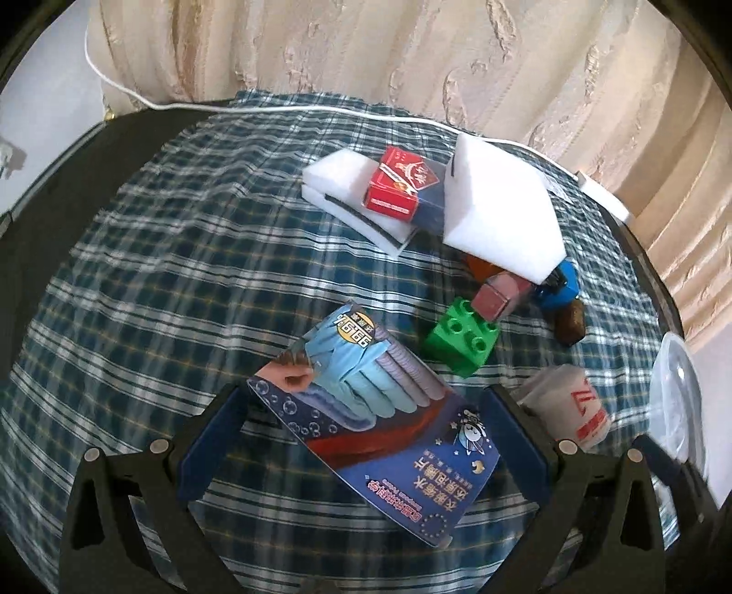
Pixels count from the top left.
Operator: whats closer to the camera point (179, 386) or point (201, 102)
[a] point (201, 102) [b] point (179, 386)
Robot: [b]
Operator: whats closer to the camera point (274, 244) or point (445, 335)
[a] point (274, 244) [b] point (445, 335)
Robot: [b]
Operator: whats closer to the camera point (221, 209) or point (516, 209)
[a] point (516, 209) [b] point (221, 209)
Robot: [a]
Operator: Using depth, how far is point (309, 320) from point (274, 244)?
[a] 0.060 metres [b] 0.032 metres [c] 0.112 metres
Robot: [a]
